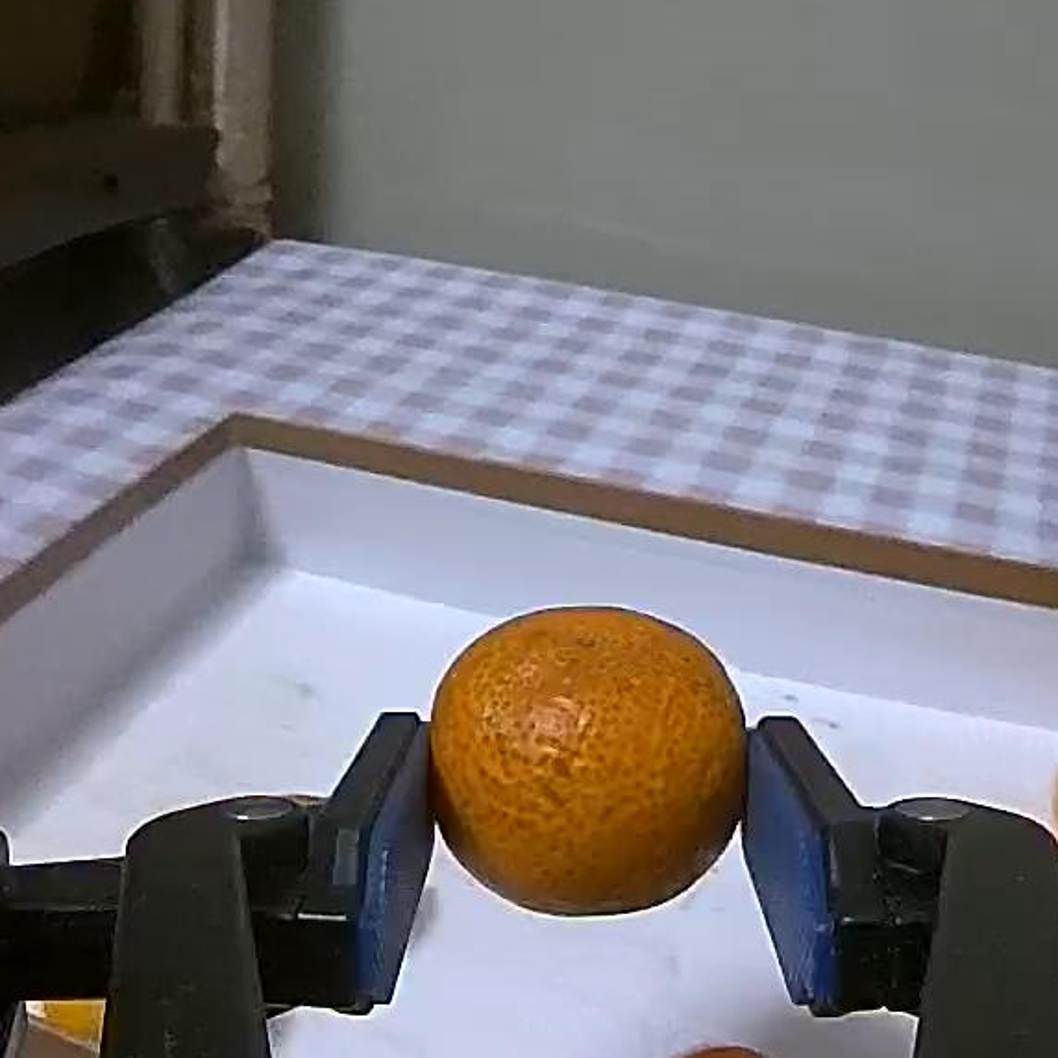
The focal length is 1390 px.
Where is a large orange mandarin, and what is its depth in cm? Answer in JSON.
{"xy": [587, 759], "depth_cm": 13.8}
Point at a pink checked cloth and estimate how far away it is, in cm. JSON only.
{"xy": [777, 417], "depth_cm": 52.4}
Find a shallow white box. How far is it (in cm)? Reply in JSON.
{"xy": [176, 574], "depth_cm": 34.7}
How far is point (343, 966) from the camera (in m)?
0.100
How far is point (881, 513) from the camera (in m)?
0.455
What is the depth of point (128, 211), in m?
0.610
